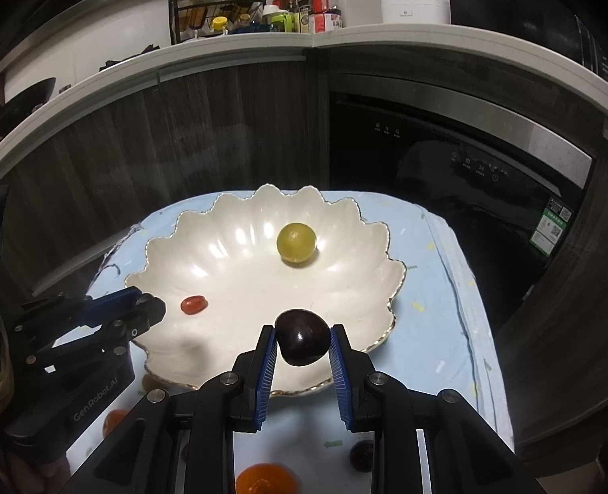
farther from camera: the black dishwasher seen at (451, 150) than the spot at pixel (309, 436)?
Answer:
Yes
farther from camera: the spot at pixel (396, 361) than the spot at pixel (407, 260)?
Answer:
No
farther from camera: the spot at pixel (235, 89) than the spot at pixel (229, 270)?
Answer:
Yes
